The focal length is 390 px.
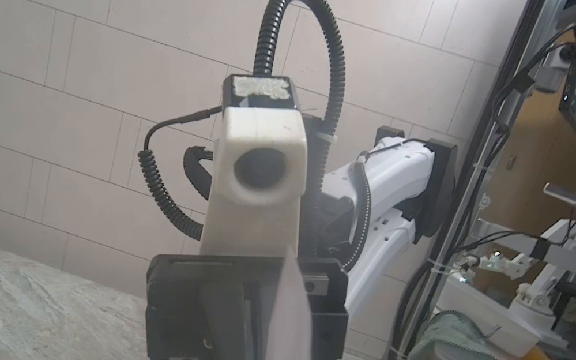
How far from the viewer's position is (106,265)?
0.730 meters

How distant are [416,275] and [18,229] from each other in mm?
758

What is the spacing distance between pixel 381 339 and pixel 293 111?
2.113 feet

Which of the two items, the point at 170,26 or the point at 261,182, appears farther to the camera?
the point at 170,26

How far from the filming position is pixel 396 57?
2.208 ft

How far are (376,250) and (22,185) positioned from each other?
67.4cm

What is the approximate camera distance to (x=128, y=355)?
515 millimetres

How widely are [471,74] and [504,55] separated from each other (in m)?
0.052

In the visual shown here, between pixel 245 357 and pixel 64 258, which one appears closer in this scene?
pixel 245 357

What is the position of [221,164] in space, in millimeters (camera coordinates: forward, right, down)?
(159, -29, -5)

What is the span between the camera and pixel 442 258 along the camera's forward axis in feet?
2.122

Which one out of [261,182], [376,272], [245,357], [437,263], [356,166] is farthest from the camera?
[437,263]

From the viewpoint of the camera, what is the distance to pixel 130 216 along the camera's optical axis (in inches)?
28.15

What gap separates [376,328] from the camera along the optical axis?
0.707 metres

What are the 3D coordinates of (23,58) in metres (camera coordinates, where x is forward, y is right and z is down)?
(0.667, -0.479, -0.204)

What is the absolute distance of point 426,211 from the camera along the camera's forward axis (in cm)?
45.0

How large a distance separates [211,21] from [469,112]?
0.452 meters

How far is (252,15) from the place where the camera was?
0.661 metres

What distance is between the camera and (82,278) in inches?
26.17

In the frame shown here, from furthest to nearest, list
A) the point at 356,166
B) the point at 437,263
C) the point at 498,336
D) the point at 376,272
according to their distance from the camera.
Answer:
1. the point at 498,336
2. the point at 437,263
3. the point at 376,272
4. the point at 356,166

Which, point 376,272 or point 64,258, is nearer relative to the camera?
point 376,272

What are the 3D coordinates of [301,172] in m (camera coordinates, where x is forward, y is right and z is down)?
(0.165, 0.004, -0.002)

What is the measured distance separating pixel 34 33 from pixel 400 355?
2.749 feet
